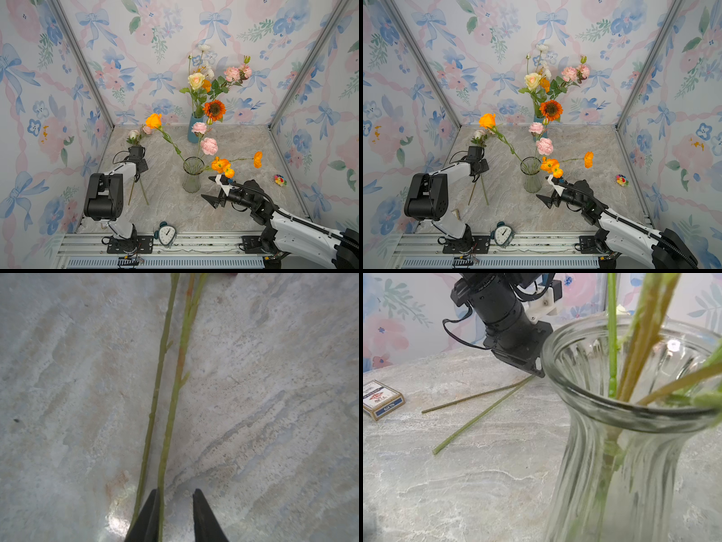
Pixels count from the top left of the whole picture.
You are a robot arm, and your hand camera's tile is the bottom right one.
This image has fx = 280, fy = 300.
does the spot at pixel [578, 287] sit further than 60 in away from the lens No
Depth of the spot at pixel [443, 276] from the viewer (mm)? I'd say 617 mm.
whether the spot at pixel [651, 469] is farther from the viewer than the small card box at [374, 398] No
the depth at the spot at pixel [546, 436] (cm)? The camera is 41.7 cm from the spot at pixel [546, 436].
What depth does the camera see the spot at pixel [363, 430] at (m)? Approximately 0.432 m.
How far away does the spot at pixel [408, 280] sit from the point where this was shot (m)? The camera is 0.587 m from the spot at pixel [408, 280].
